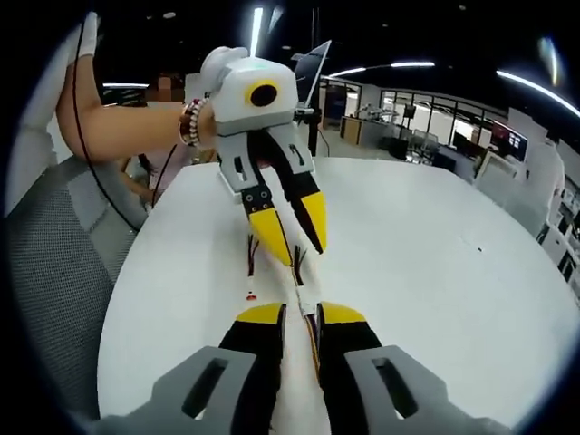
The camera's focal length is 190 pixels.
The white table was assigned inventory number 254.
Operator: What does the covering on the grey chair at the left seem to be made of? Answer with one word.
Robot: Fabric
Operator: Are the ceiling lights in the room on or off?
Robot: They are on
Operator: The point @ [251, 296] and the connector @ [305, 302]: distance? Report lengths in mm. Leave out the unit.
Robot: 54
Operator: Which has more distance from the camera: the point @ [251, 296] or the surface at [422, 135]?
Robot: surface at [422, 135]
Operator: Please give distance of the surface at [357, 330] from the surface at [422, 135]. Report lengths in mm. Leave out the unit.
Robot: 5804
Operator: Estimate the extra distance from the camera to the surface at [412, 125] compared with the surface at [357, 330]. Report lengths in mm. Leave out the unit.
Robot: 4523
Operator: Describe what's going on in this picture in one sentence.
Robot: A person wearing a bracelet holds a gripper with yellow-tipped jaws over a white table with thin wires on it, while another yellow-tipped gripper reaches in from the bottom, in an office-like room.
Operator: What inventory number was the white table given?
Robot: The white table was given inventory number 254.
